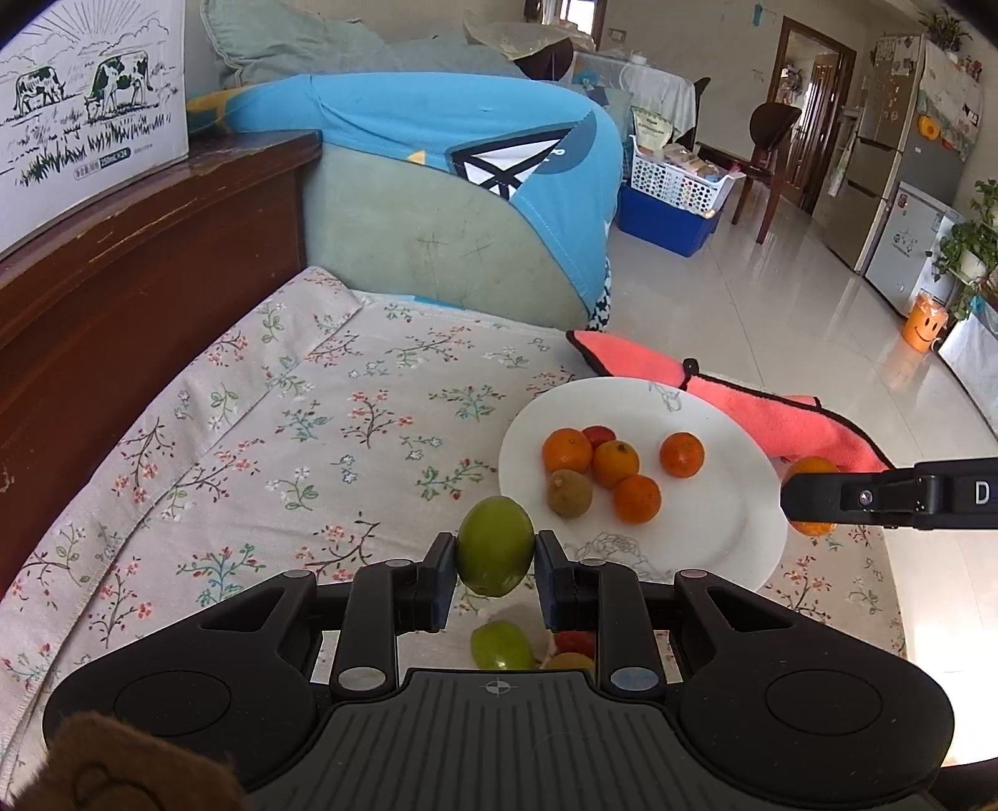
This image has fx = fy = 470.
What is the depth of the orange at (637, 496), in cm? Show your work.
Real span ≈ 2.9 cm
Edge pixels: (637, 475), (637, 523)
Span in pixels = 523 − 475 = 48 px
Distance from the camera = focal length × real span / span in pixels = 470 × 2.9 / 48 = 28.4 cm
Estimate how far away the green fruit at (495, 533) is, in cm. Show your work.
Real span ≈ 3.2 cm
Edge pixels: (493, 596), (497, 496)
Span in pixels = √((497 − 493)² + (596 − 496)²) = 100 px
Distance from the camera = focal length × real span / span in pixels = 470 × 3.2 / 100 = 15.0 cm
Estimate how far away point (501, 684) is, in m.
0.06
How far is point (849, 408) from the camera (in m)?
1.04
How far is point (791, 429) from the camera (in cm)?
32.5
